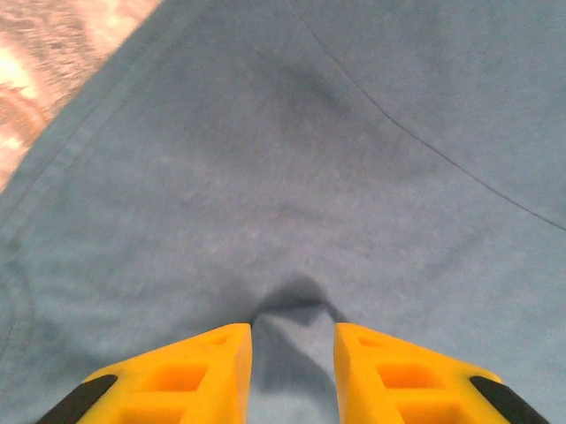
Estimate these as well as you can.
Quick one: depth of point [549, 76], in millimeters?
133 millimeters.
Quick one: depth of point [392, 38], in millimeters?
126 millimeters.
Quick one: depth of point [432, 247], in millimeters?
150 millimeters.
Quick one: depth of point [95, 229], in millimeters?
139 millimeters.
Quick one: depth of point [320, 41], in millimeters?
125 millimeters.
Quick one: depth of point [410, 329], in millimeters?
161 millimeters.
